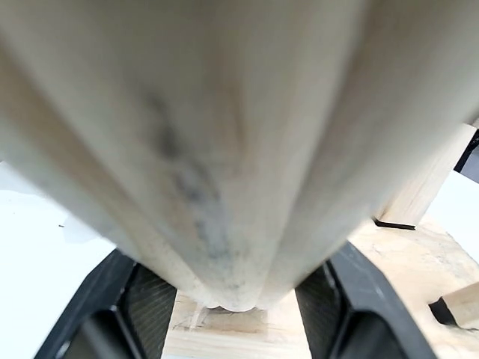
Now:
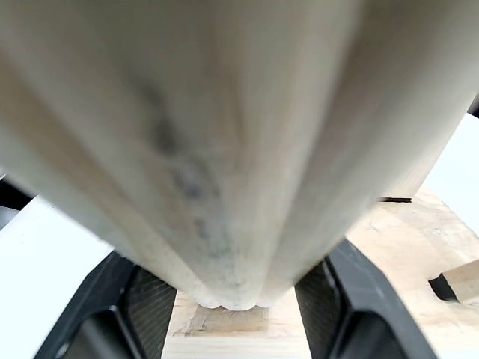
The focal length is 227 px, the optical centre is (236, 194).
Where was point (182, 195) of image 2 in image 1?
moved
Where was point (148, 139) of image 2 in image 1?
moved
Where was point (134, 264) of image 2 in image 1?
on the gripper
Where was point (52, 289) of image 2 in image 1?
out of view
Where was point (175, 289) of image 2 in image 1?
on the gripper
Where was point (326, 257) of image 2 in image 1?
on the gripper
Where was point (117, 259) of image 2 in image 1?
on the gripper
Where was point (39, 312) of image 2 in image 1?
out of view
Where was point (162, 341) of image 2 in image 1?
on the gripper
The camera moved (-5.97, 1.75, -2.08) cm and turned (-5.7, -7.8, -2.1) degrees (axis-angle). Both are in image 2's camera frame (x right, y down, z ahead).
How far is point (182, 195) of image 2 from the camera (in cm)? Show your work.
Match in image 1: it moved, so can't triangulate
Estimated depth ≈ 4.3 cm
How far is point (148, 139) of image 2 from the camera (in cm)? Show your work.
Match in image 1: it moved, so can't triangulate
Estimated depth ≈ 3.5 cm
